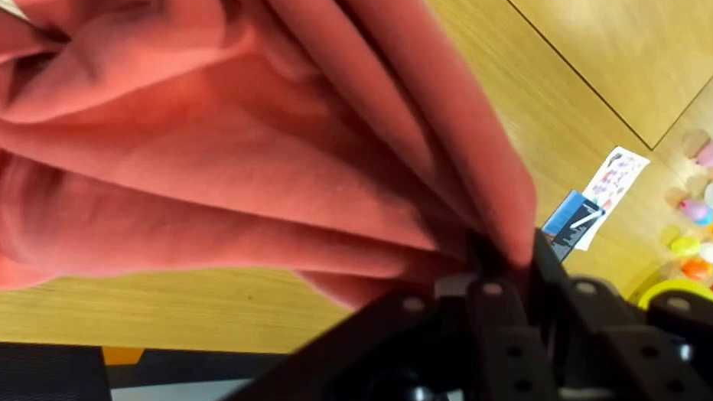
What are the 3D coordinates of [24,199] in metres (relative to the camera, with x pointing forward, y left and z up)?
(0.165, 0.092, 0.000)

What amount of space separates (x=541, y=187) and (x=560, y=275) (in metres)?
1.222

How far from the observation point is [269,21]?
0.495 feet

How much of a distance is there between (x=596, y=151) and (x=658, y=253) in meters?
0.869

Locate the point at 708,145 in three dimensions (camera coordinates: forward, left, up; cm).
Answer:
(164.6, -108.0, 16.9)

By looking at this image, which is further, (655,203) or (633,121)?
(655,203)

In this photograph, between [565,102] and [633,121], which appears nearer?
[565,102]

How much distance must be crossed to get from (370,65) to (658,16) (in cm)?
122.4

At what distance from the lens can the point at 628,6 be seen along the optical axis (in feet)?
3.485

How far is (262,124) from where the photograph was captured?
6.17 inches

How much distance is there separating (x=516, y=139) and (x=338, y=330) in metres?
1.079

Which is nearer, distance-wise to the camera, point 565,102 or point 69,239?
point 69,239

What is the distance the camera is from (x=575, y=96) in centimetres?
114.6

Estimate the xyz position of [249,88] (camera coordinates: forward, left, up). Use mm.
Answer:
(158, 29, 31)

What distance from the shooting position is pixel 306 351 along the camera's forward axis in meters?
0.105

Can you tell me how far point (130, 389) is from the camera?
243.4 cm

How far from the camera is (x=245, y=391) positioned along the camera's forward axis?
0.314 feet

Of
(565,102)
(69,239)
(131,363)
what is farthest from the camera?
(131,363)

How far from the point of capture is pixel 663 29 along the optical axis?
46.28 inches

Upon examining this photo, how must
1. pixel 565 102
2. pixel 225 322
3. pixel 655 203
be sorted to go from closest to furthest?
pixel 225 322 < pixel 565 102 < pixel 655 203

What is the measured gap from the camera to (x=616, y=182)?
1481 millimetres

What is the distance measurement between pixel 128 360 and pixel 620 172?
6.538ft
